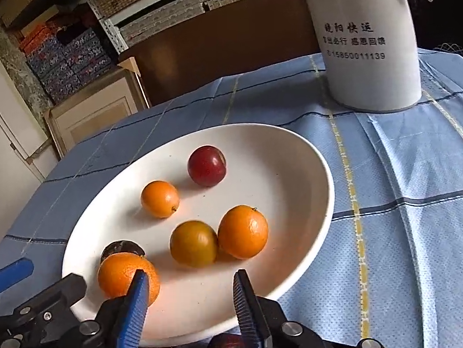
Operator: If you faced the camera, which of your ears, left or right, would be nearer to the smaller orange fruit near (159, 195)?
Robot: Right.
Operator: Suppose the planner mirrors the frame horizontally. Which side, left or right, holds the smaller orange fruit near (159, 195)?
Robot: Right.
